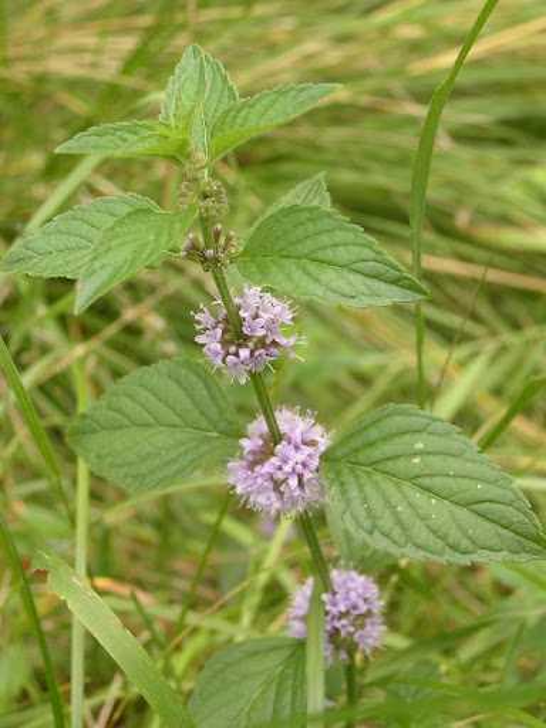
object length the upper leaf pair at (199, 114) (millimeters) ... 48
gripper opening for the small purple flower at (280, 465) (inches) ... 0.7
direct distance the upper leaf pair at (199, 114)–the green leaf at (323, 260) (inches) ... 1.5
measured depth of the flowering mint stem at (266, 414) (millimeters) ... 282
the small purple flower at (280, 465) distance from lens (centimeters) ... 28.1
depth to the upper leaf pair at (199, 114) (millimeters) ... 273
